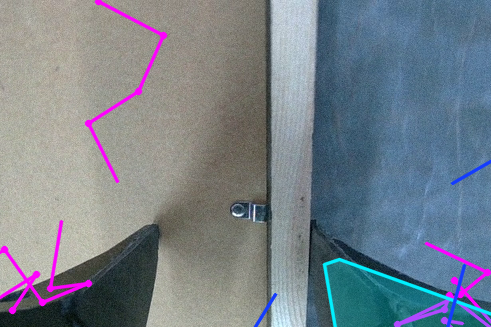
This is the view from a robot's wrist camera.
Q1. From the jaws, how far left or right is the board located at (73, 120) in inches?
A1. 2.5in to the left

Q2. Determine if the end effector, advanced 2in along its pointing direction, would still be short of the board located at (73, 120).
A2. no

